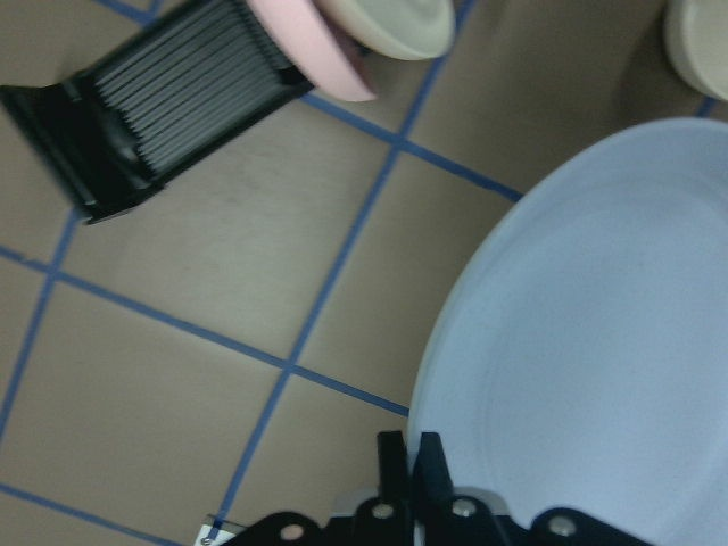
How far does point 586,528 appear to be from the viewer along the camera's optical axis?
0.339 feet

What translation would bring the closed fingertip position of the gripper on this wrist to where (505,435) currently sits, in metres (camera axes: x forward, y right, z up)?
(0.035, 0.039, -0.002)

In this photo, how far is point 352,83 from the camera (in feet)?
1.056

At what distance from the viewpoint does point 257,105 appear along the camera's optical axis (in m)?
0.444

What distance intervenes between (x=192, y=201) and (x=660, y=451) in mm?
410

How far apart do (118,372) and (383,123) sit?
1.156 ft

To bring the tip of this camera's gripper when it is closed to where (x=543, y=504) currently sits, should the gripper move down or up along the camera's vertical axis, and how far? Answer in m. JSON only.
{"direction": "down", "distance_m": 0.032}

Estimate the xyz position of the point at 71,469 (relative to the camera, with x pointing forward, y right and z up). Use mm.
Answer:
(546, -307, -201)

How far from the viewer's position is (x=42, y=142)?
39.3cm

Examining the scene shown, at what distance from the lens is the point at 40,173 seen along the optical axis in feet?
1.544

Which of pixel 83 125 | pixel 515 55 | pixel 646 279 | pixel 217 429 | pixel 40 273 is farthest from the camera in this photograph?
pixel 217 429

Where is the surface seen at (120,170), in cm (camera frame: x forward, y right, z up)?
(43.6, -20.4, 8.7)

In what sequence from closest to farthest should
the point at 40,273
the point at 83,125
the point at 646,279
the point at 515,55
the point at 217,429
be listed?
the point at 646,279, the point at 83,125, the point at 515,55, the point at 40,273, the point at 217,429

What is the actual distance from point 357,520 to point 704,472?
18.6 centimetres

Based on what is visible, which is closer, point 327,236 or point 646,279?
point 646,279

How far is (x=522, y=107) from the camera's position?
47.2 cm

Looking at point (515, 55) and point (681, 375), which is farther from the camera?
point (515, 55)

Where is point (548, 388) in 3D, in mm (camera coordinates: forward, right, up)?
(198, 68, -42)

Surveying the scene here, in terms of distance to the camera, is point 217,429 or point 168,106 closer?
point 168,106

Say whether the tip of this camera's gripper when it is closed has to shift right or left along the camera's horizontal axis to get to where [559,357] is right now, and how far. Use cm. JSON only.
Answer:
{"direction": "right", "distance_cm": 5.9}

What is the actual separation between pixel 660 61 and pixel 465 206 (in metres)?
0.210

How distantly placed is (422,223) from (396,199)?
0.034 metres

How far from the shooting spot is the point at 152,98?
434 mm

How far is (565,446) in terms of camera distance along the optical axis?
0.204 m

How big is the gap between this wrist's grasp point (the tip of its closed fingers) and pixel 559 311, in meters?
0.080

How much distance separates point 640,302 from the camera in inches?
7.87

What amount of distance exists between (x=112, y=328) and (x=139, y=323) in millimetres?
27
